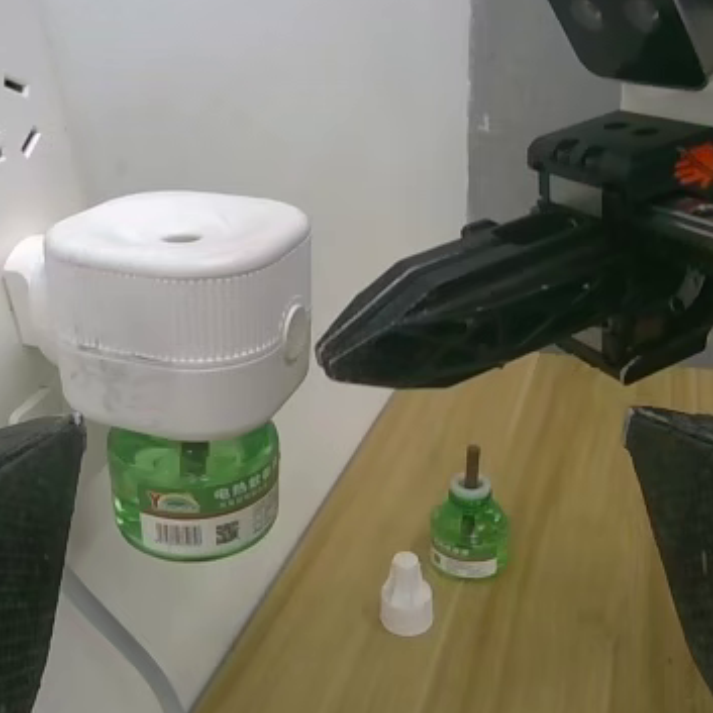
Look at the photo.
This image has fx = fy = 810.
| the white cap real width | 0.024 metres. |
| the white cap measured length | 0.042 metres. |
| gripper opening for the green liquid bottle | 0.038 metres. |
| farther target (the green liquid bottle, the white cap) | The white cap. |
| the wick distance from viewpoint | 0.412 metres. |
